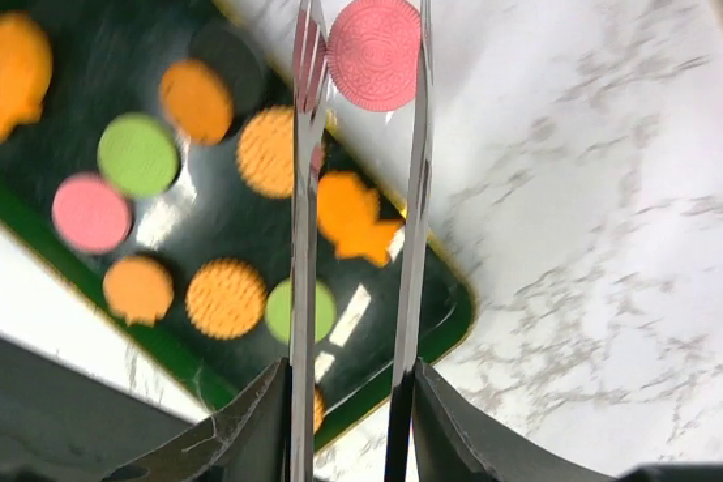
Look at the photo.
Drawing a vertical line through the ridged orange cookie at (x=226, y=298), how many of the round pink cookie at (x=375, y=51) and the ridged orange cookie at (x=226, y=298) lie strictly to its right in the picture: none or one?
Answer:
One.
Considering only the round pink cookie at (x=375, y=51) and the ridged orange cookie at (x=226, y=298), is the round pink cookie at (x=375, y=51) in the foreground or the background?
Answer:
The foreground.
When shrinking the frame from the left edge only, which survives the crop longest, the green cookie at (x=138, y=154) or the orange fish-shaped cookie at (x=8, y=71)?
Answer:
The green cookie.
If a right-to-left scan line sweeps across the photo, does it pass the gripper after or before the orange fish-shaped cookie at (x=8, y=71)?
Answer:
Before.
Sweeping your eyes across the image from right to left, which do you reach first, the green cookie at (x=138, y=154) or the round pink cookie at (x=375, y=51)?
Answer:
The round pink cookie.
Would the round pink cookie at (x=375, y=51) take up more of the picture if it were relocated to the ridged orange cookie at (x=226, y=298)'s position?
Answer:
No.
